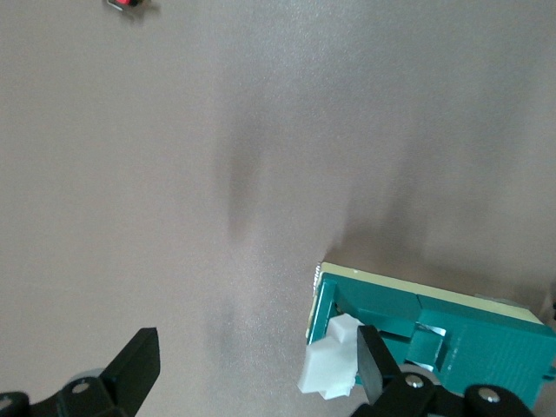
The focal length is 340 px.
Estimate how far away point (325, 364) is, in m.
0.15
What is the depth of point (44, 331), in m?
0.25
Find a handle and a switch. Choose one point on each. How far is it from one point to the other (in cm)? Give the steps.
Handle: at (329, 356), depth ~ 15.0 cm
Switch: at (427, 346), depth ~ 16.3 cm
Gap across the image ~ 5.0 cm
Depth gap = 16.3 - 15.0 = 1.3 cm
Total distance = sqrt(gap across the image**2 + depth gap**2) = sqrt(5.0**2 + 1.3**2) = 5.2 cm
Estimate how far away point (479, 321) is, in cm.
15.8
